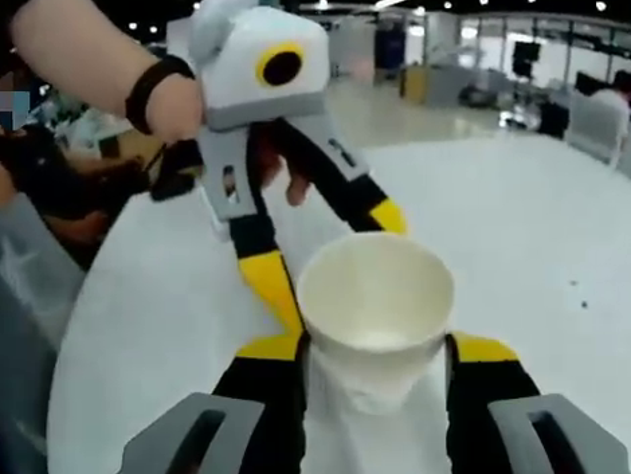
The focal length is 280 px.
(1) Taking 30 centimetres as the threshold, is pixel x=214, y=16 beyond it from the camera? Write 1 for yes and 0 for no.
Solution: 0
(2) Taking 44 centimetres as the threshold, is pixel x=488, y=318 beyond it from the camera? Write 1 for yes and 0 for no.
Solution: 0
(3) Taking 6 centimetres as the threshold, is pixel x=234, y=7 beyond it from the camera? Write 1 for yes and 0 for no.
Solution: 1
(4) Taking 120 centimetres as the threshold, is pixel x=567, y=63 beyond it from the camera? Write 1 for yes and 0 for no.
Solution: 1
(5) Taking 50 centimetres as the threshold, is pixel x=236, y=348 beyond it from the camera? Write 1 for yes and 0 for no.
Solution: 0
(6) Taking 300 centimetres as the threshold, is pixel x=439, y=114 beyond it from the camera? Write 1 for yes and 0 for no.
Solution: 1
